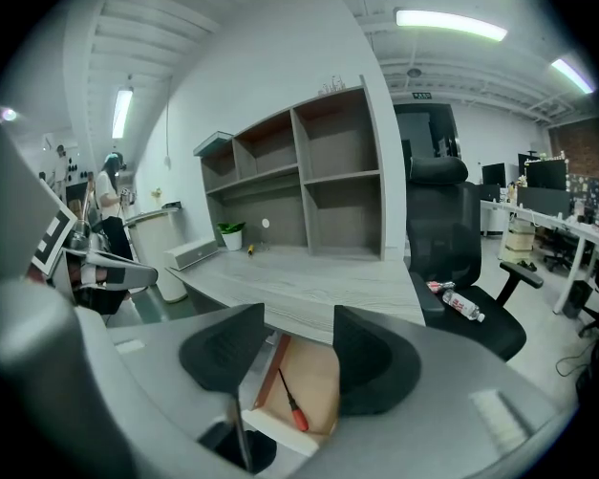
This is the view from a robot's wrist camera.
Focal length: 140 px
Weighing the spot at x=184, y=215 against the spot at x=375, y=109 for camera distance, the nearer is the spot at x=375, y=109.
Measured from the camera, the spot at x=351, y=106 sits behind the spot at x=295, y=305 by 3 inches.
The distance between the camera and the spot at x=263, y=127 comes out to 19 inches.
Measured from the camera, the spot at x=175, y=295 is 37 inches away.
